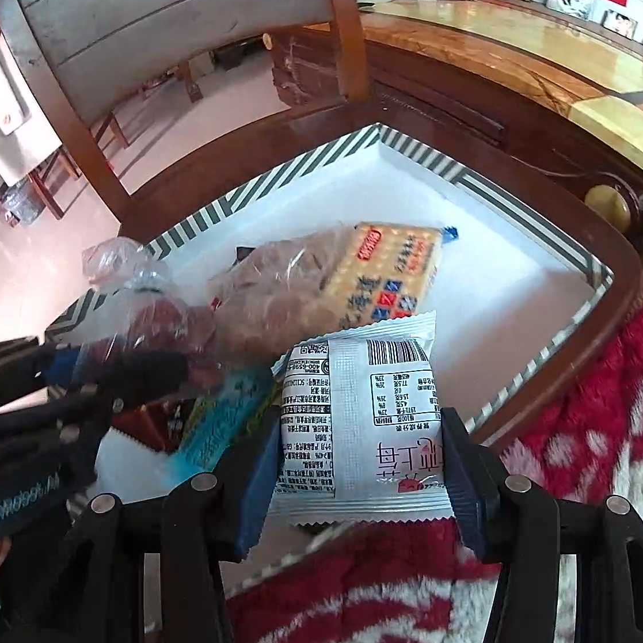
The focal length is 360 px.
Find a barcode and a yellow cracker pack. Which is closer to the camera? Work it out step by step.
Barcode: at (394, 352), depth ≈ 11.8 cm
Yellow cracker pack: at (392, 278), depth ≈ 19.0 cm
Depths: 11.8 < 19.0
Closer to the camera: barcode
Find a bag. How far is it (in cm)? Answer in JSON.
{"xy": [156, 313], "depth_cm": 13.9}
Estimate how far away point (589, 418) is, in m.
0.18
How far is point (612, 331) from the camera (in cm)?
19.7
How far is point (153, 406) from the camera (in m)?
0.17
